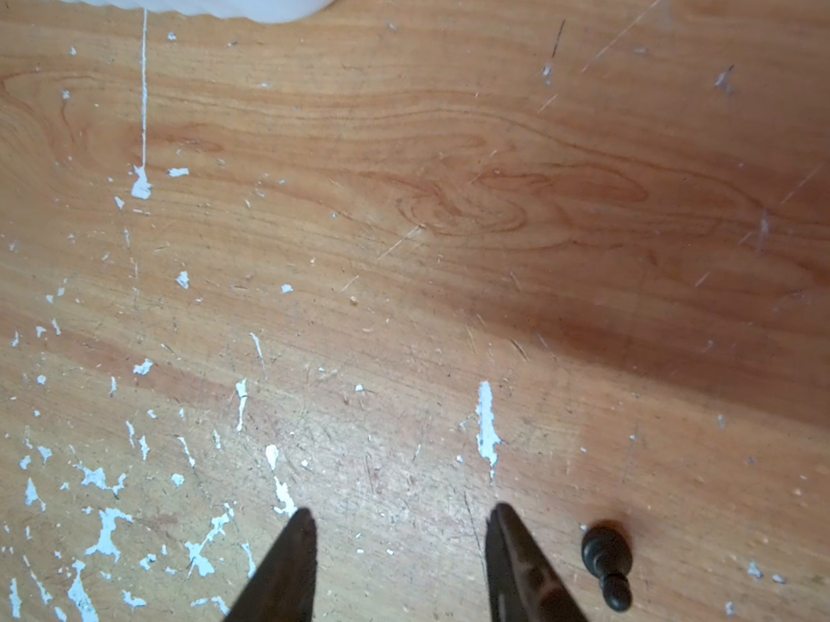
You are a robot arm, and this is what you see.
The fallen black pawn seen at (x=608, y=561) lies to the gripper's right.
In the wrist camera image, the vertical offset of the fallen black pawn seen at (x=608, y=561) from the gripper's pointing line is 4.8 cm down.
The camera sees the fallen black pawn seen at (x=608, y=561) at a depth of 13.8 cm.
